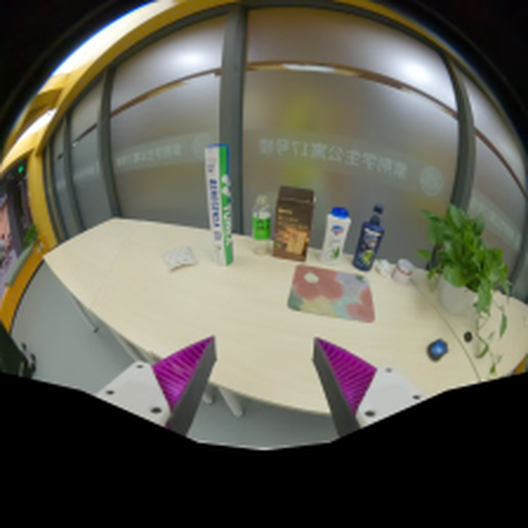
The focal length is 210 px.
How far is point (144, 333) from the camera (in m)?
0.448
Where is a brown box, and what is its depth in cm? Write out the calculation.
Position in the image: (293, 222)
Edge pixels: (277, 222), (310, 225)
Span in pixels = sqrt((310 - 277)^2 + (225 - 222)^2) = 33 px
Real span: about 10.5 cm
Depth = focal length * real span / span in pixels = 210 * 10.5 / 33 = 66.8 cm
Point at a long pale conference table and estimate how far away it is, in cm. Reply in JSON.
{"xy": [166, 288], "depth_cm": 59.0}
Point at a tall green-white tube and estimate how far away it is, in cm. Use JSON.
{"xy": [222, 203], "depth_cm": 56.2}
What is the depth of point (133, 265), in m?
0.682
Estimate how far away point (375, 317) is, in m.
0.511
